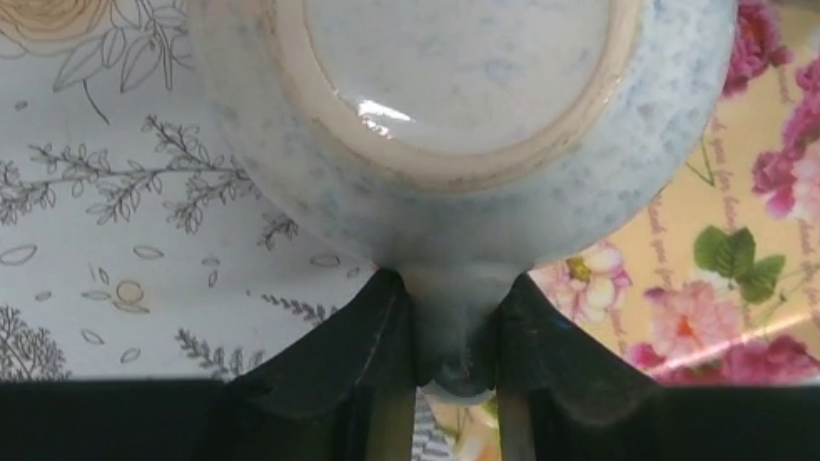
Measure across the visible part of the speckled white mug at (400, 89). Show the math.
True size: about 8.0 cm
Edge pixels: (207, 89), (718, 89)
Size in the image = 718 - 207 = 511 px
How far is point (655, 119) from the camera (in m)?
0.101
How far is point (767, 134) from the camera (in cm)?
20.2
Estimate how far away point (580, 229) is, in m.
0.108
